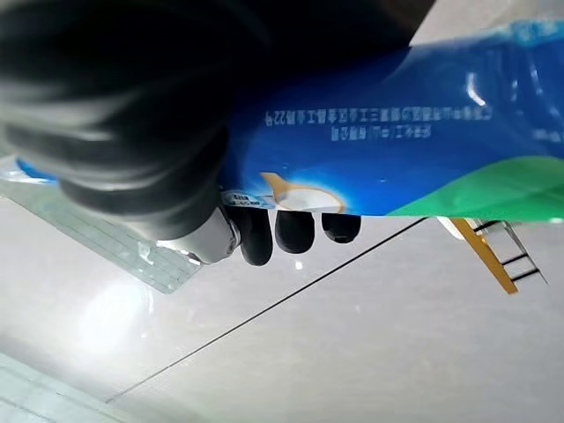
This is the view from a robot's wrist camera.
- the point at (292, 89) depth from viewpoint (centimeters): 7.4
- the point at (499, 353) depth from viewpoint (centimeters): 65.4
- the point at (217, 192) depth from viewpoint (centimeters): 8.5
